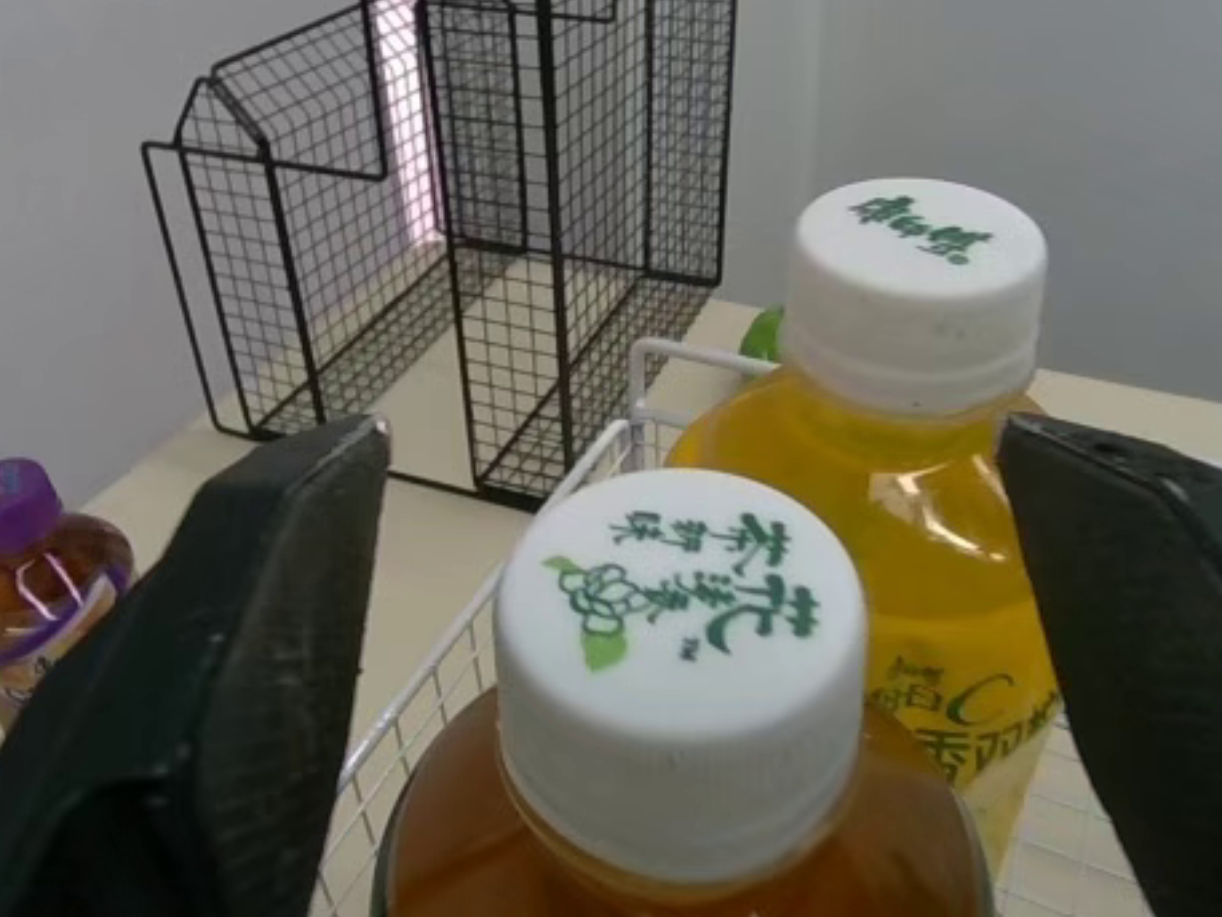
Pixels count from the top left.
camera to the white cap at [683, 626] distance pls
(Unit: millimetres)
79 mm
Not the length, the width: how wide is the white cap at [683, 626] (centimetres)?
2.7 cm
